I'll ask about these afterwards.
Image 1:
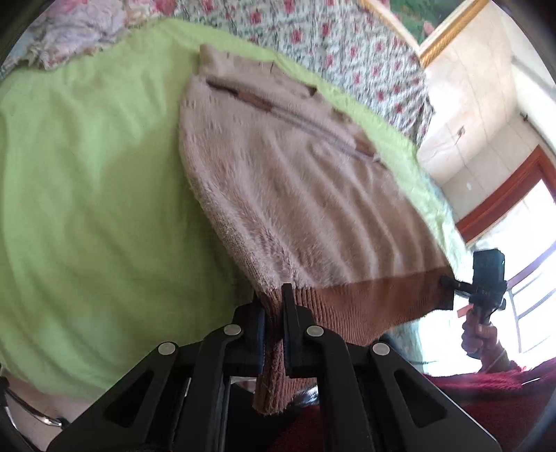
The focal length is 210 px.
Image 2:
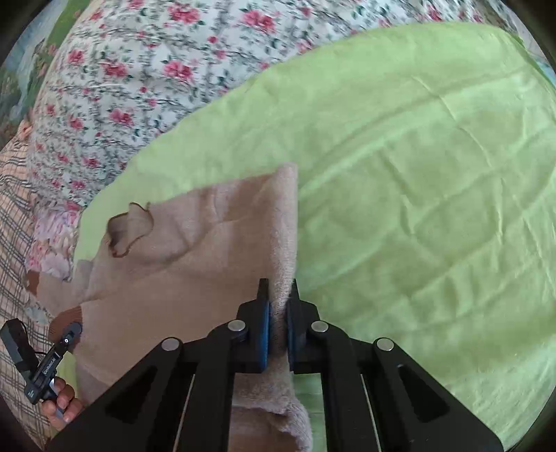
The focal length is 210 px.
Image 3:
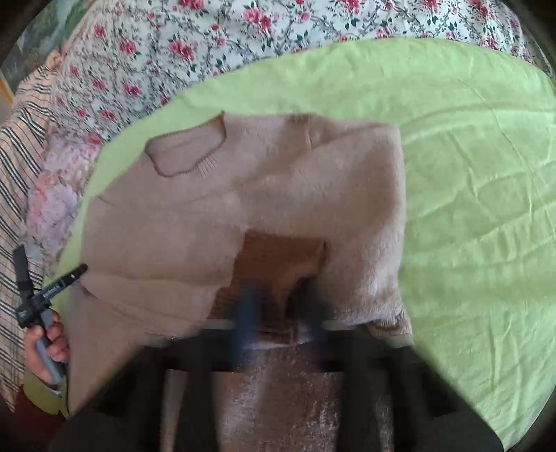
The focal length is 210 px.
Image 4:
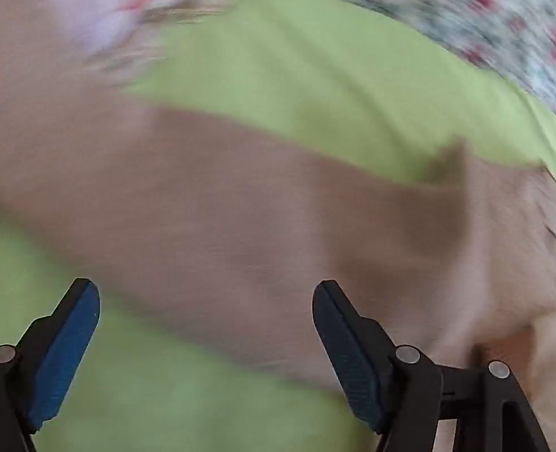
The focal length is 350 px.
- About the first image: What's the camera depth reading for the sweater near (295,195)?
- approximately 20.5 cm
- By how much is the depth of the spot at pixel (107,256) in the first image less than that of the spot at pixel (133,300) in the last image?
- 6.2 cm
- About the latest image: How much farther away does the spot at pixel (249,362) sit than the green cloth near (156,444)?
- approximately 3.2 cm
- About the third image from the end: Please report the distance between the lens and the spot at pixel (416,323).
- approximately 8.7 cm
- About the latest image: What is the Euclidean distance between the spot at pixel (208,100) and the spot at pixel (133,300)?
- approximately 16.0 cm
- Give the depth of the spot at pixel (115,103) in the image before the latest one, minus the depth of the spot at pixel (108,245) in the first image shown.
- 23.6 cm
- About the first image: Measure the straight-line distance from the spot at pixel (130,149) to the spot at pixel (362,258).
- approximately 23.8 cm
